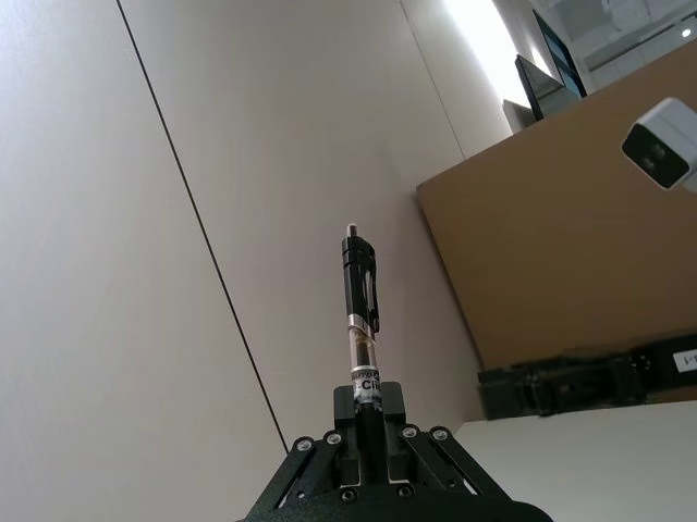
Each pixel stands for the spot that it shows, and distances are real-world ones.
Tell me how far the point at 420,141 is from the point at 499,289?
45.0 centimetres

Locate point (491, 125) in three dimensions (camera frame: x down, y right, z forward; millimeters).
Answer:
(-464, 509, 1537)

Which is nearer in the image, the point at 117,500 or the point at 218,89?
the point at 117,500

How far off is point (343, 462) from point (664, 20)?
11.991ft

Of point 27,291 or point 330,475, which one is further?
point 27,291

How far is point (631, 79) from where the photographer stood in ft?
2.37

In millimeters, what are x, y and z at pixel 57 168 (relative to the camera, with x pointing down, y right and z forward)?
(-95, -322, 466)

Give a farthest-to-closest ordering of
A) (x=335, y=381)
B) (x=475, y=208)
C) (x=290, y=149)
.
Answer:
1. (x=475, y=208)
2. (x=290, y=149)
3. (x=335, y=381)

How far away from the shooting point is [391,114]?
105.5 centimetres

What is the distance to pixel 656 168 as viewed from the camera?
0.26m

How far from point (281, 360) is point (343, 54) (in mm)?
715

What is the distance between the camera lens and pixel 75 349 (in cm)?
42.6

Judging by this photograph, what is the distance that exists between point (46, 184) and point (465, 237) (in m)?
0.76

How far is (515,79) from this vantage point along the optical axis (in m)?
1.97

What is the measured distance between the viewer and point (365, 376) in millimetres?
180

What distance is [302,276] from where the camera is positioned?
2.241ft

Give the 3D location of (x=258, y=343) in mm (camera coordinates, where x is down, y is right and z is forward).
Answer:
(121, -125, 587)

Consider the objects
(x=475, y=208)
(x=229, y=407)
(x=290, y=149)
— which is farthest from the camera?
(x=475, y=208)

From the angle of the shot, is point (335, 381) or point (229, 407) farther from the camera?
point (335, 381)

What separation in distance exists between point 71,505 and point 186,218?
0.33 m

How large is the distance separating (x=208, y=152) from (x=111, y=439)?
388 mm

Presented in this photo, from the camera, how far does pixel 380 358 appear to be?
75.5 centimetres

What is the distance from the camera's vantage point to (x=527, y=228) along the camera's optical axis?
2.835ft
